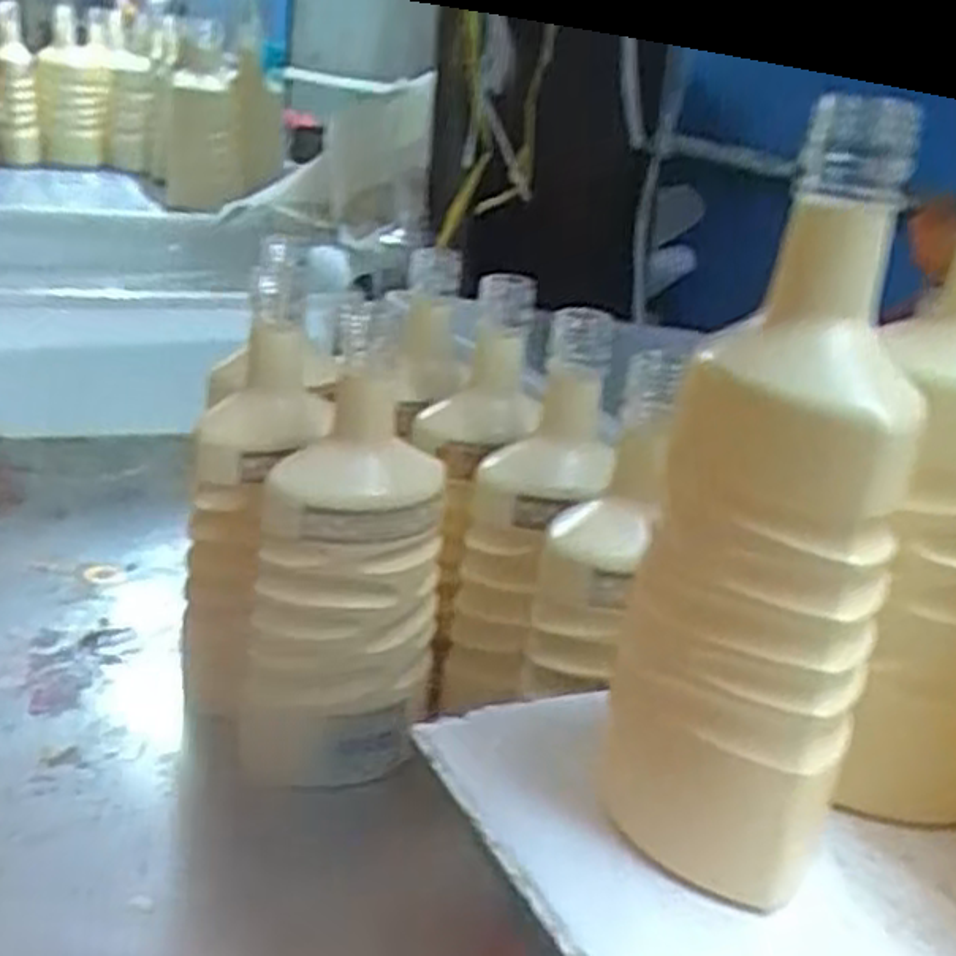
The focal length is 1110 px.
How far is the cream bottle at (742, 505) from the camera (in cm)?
36.5
